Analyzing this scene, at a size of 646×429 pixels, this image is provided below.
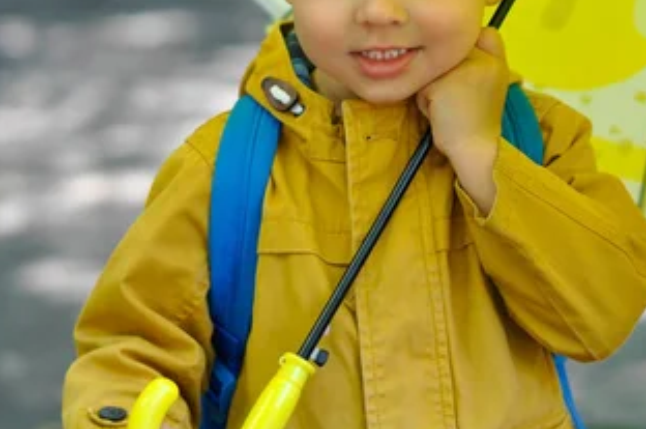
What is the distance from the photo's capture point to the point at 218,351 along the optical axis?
98.4 inches

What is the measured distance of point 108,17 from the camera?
9.09 meters

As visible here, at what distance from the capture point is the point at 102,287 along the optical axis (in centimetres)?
244

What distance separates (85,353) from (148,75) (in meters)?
5.58

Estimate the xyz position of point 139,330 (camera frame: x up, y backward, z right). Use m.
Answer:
(-0.14, -2.43, -0.22)

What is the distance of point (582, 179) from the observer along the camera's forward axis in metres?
2.52

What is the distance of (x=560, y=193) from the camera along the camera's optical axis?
2387 millimetres

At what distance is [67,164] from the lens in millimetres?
6833

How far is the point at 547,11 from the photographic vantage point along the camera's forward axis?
320cm

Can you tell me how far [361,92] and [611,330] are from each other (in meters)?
0.43

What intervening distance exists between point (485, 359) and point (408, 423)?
131 mm

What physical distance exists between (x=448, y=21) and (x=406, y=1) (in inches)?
2.6

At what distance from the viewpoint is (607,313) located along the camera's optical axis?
244cm

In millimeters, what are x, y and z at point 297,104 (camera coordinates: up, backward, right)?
(134, -2452, -32)

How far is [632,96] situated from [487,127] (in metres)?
0.84

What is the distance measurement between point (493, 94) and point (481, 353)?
32cm

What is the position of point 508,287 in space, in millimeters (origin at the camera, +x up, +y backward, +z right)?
(-87, -2411, 223)

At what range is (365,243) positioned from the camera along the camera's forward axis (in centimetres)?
238
